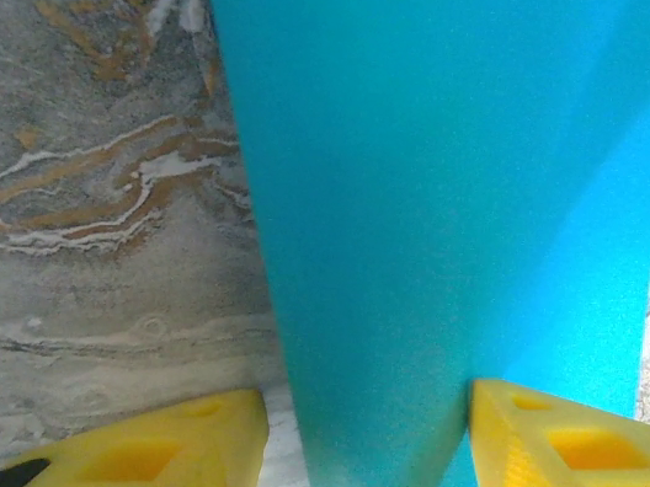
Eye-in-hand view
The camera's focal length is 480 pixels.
the point at (220, 204) z distance from camera (cm) = 7.8
the point at (112, 356) z distance from camera (cm) = 8.3
the point at (32, 1) z distance from camera (cm) = 6.2
